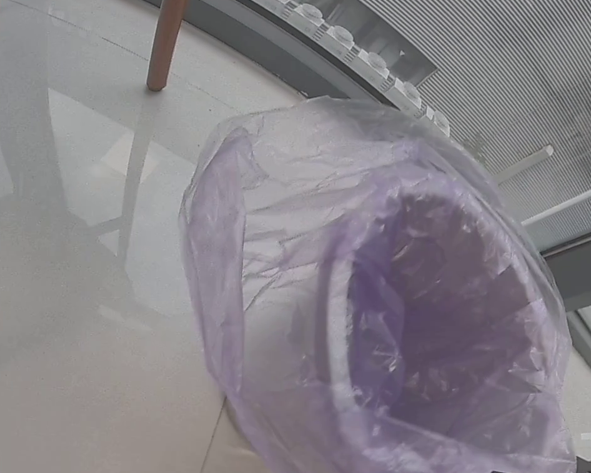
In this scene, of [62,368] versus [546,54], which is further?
[546,54]

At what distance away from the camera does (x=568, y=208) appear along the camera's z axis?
0.606 m

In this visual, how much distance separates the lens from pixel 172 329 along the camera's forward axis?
0.994 feet

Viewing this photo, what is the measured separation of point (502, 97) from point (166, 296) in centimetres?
63.8

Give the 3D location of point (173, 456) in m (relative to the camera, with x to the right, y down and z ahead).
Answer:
(-0.120, 0.195, 0.246)

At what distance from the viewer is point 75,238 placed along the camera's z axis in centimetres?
29.8

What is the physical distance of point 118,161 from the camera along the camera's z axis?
35.8 cm

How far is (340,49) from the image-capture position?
0.577 meters

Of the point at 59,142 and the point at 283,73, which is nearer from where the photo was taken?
the point at 59,142

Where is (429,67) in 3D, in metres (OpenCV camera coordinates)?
(0.230, -0.316, 0.547)

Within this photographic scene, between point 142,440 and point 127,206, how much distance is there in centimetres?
23.7

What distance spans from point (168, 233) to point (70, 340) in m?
0.148

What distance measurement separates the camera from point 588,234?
614 millimetres

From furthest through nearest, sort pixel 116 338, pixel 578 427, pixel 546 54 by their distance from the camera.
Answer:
pixel 578 427 → pixel 546 54 → pixel 116 338

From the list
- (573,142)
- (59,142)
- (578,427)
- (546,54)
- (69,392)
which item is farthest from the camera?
(578,427)

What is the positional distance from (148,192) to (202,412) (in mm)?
243

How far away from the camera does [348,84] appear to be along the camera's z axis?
58.0 centimetres

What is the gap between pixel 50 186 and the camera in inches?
12.12

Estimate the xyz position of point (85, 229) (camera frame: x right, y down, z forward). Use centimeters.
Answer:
(-21.3, -1.7, 30.7)

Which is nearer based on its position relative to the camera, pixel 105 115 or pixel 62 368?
pixel 62 368

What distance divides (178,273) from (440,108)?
1.818ft

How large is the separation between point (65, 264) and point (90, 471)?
19.2 cm

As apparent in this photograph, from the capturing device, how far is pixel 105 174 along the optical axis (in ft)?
1.128
